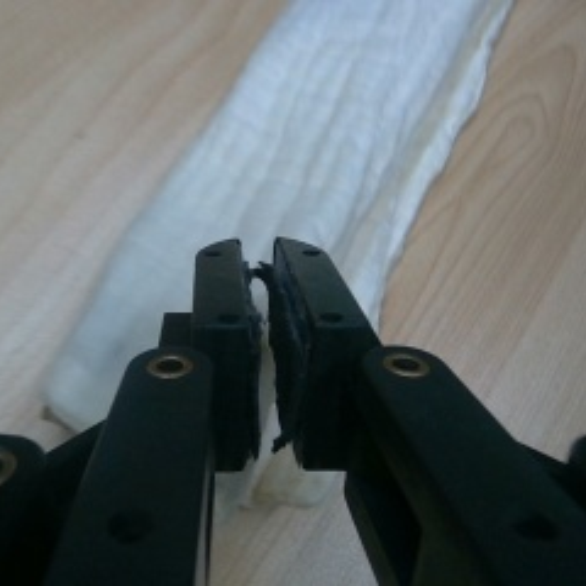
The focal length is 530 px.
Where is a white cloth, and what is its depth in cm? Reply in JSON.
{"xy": [311, 164], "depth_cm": 17.6}
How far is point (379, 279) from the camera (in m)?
0.161
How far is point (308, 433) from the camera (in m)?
0.084
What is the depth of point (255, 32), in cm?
20.5
